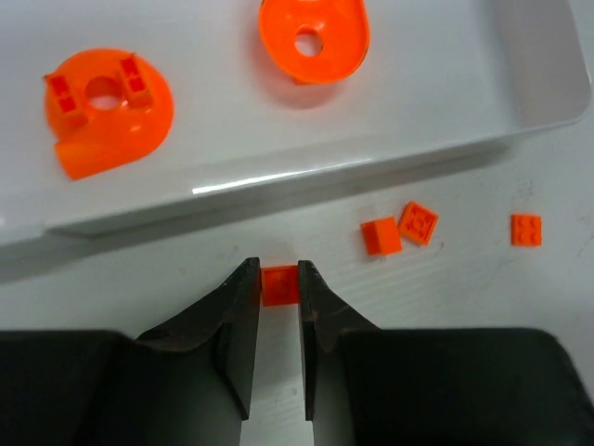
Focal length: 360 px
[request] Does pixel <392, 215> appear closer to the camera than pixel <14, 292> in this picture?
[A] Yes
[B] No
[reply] [B] No
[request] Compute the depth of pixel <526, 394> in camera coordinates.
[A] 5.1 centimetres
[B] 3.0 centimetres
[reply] [B] 3.0 centimetres
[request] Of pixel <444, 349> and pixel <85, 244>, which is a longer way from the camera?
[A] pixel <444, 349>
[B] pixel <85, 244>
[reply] [B] pixel <85, 244>
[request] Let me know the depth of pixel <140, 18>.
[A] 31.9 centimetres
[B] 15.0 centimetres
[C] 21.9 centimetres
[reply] [B] 15.0 centimetres
